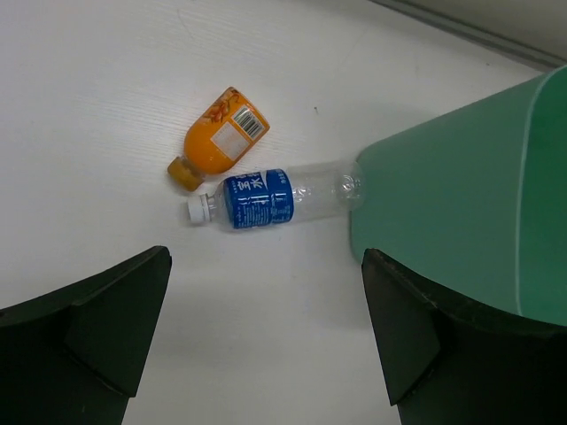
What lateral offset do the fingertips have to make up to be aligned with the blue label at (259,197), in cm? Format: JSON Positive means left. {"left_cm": 1.5}
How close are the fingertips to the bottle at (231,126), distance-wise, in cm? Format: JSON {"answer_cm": 24.8}
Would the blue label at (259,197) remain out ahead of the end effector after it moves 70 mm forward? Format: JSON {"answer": true}
